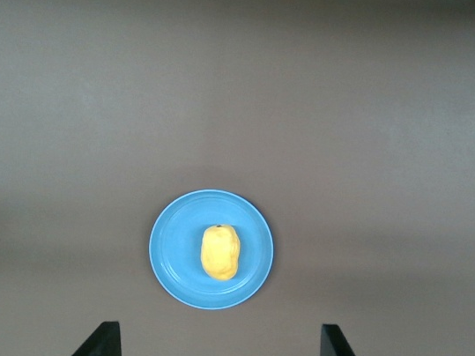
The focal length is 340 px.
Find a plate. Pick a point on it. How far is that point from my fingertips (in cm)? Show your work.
Where the fingertips would meet: at (223, 331), depth: about 16.4 cm
Plate: at (174, 248), depth: about 56.1 cm
Forward = object depth - fingertip depth = 56.1 - 16.4 = 39.7 cm
Right of the fingertips: about -10.7 cm
Down from the fingertips: about 0.7 cm
Distance = sqrt(forward^2 + right^2 + down^2) = sqrt(39.7^2 + (-10.7)^2 + 0.7^2) = 41.1 cm
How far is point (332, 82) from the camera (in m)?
0.528
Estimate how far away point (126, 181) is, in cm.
55.3
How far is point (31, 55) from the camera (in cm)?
52.4
